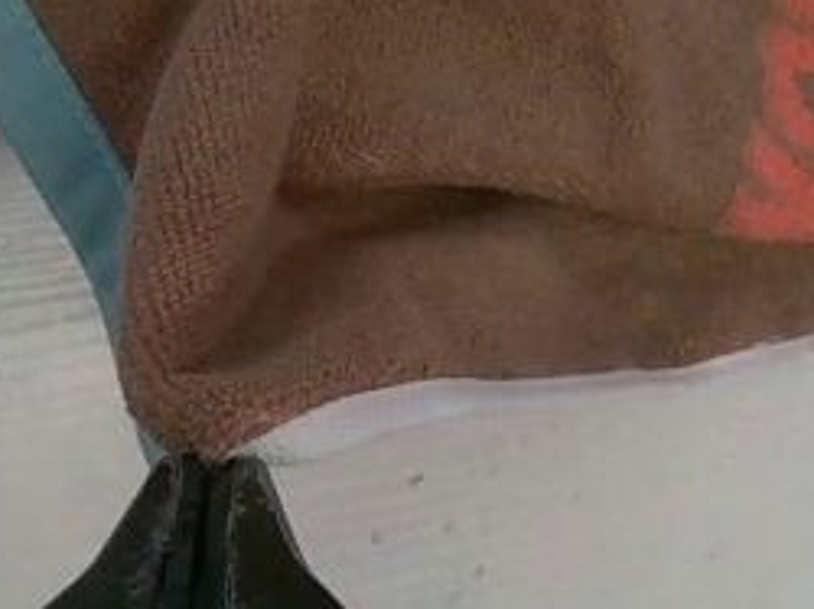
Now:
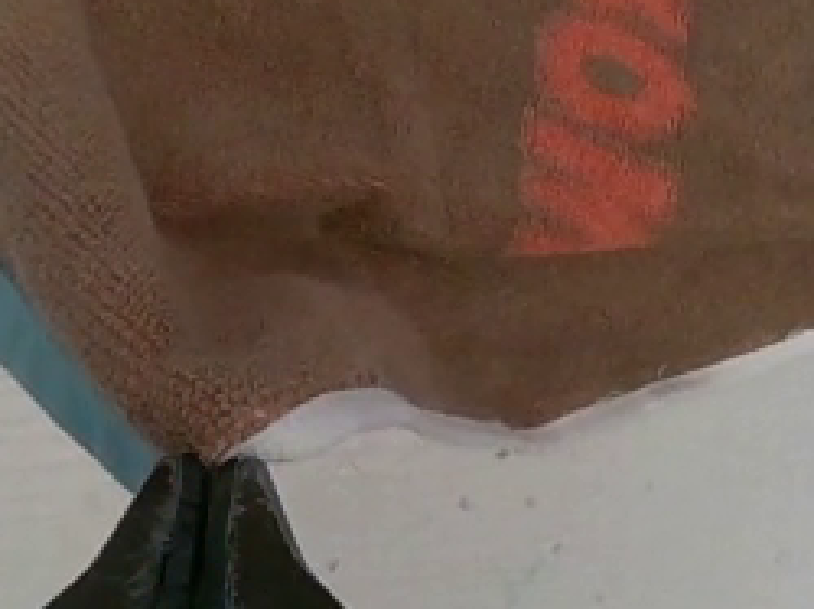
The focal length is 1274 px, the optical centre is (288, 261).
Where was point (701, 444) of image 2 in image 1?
[630, 444]
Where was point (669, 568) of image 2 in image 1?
[600, 576]
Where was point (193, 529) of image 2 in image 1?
on the gripper
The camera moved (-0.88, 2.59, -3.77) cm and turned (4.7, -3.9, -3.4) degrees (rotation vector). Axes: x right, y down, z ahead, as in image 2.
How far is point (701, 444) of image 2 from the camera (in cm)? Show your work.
In image 1: (630, 444)
Lens distortion: small
With the camera's turn undone = (630, 444) rotated by (-4.7, 3.9, 3.4) degrees = (716, 581)
Disparity in y = 581 - 444 = 137 px
Pixels from centre = 581 - 261 = 320 px
Depth = (focal length × move down - pixels from centre × move ahead) / disparity = (1274 × 2.59 - 320 × (-3.77)) / 137 = (3299.66 - (-1206.4)) / 137 = 4506.06 / 137 = 32.9 cm
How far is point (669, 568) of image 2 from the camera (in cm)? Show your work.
In image 1: (600, 576)
Lens distortion: small
With the camera's turn undone = (600, 576) rotated by (-4.7, 3.9, 3.4) degrees = (679, 718)
Disparity in y = 718 - 568 = 150 px
Pixels from centre = 718 - 261 = 457 px
Depth = (focal length × move down - pixels from centre × move ahead) / disparity = (1274 × 2.59 - 457 × (-3.77)) / 150 = (3299.66 - (-1722.89)) / 150 = 5022.55 / 150 = 33.5 cm
